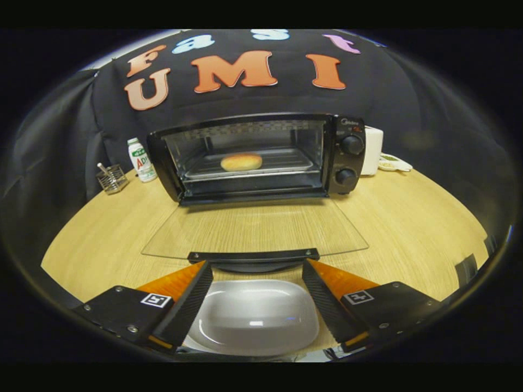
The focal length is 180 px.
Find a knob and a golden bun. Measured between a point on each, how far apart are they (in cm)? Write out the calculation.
Knob: at (352, 143), depth ~ 22.9 cm
Golden bun: at (238, 162), depth ~ 30.5 cm
Offset in the image plane ~ 17.9 cm
Depth offset = 30.5 - 22.9 = 7.6 cm
Straight-line distance = sqrt(offset in the image plane**2 + depth offset**2) = sqrt(17.9**2 + 7.6**2) = 19.4 cm
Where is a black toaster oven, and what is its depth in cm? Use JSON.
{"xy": [303, 147], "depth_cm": 37.0}
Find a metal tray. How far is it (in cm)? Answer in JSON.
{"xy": [284, 159], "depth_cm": 35.5}
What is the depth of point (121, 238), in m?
0.276
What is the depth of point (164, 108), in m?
0.706
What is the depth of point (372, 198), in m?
0.304
